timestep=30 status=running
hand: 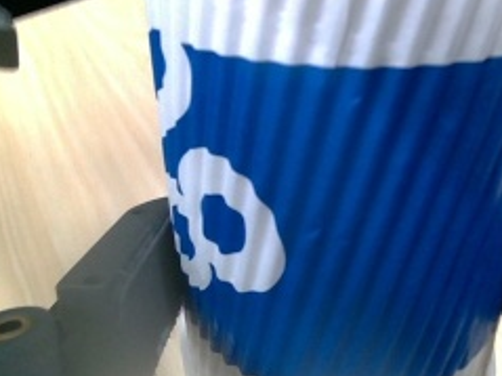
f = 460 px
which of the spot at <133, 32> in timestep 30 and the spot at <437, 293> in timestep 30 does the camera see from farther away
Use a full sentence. Of the two, the spot at <133, 32> in timestep 30 and the spot at <437, 293> in timestep 30, the farther is the spot at <133, 32> in timestep 30.
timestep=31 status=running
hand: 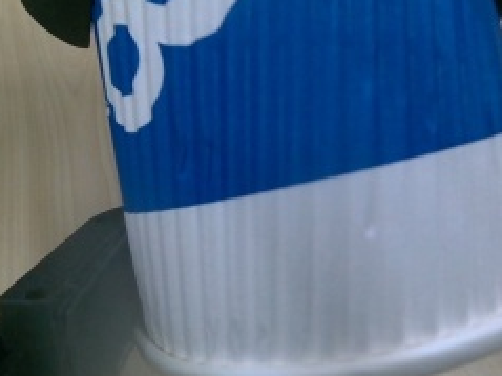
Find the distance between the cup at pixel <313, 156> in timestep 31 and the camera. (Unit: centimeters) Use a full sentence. The photo places the cup at pixel <313, 156> in timestep 31 at a depth of 5.2 cm.
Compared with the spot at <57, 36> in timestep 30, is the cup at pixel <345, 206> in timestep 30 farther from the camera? no
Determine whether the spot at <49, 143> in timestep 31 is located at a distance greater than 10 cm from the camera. yes
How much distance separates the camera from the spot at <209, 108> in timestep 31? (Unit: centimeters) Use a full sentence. The spot at <209, 108> in timestep 31 has a depth from the camera of 6.3 cm.
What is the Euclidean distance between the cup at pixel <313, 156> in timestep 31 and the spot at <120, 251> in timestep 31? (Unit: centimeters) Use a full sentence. Measured point to point, the cup at pixel <313, 156> in timestep 31 and the spot at <120, 251> in timestep 31 are 4.3 cm apart.
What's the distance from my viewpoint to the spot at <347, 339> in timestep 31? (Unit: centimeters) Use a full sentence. Along the camera's viewing axis, the spot at <347, 339> in timestep 31 is 6.1 cm out.
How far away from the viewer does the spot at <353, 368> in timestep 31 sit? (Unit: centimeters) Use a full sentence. The distance from the camera to the spot at <353, 368> in timestep 31 is 5.5 cm.
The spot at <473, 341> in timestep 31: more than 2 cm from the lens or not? yes
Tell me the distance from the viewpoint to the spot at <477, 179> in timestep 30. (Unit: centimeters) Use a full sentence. The camera depth at the spot at <477, 179> in timestep 30 is 5.6 cm.
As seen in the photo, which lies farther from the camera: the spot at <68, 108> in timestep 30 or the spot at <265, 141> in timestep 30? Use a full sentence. Comparing the spot at <68, 108> in timestep 30 with the spot at <265, 141> in timestep 30, the object at greater depth is the spot at <68, 108> in timestep 30.
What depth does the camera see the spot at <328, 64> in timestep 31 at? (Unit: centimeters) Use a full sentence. Relative to the camera, the spot at <328, 64> in timestep 31 sits at a depth of 5.0 cm.
